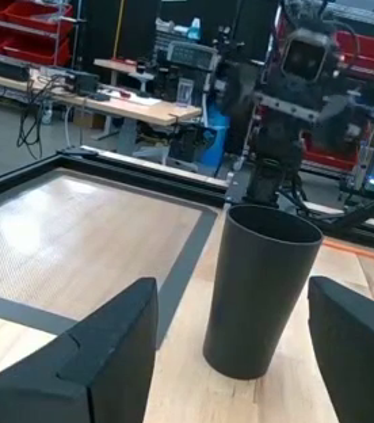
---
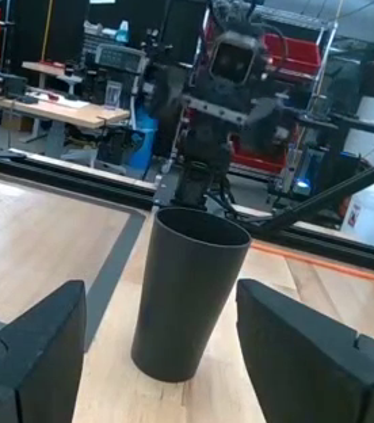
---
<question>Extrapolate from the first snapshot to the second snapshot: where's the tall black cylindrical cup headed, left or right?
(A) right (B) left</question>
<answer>B</answer>
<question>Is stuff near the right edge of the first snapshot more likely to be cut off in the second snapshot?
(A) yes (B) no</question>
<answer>B</answer>
